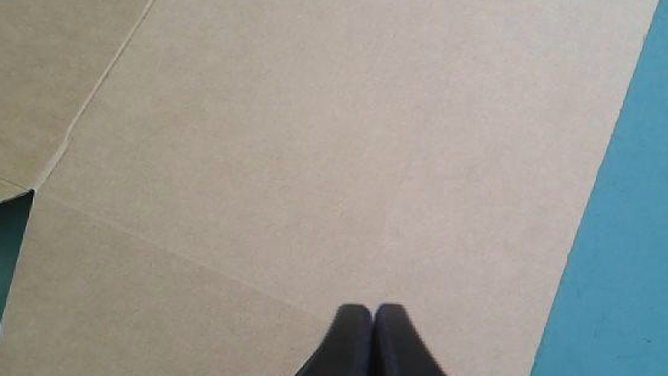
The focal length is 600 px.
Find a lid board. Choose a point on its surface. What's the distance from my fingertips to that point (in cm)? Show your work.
Where the fingertips would meet: at (371, 347), depth ≈ 12.2 cm
Lid board: at (342, 110), depth ≈ 35.3 cm
Ahead = object depth - fingertip depth = 35.3 - 12.2 = 23.1 cm
Right of the fingertips ≈ -1.4 cm
Down from the fingertips ≈ -7.9 cm
Total distance = sqrt(ahead^2 + right^2 + down^2) = sqrt(23.1^2 + (-1.4)^2 + (-7.9)^2) = 24.5 cm
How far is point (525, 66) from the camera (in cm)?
36.6
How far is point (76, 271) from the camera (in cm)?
32.1
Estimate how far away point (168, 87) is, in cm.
35.3
